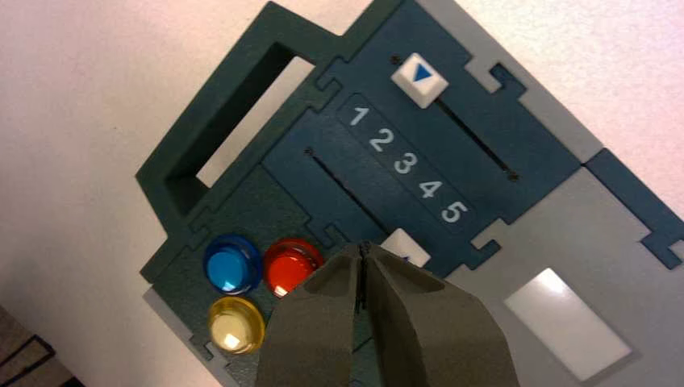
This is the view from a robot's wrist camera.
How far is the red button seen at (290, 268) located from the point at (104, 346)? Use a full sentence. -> The distance separating the red button seen at (290, 268) and the point at (104, 346) is roughly 27.7 centimeters.
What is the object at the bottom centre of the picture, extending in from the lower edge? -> A dark gripper
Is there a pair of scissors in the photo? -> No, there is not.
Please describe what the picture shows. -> The picture shows a dark gripper above a dark panel with a handle, two white sliders, the numbers 1 to 5, and blue, red and yellow round buttons, resting on a pale surface.
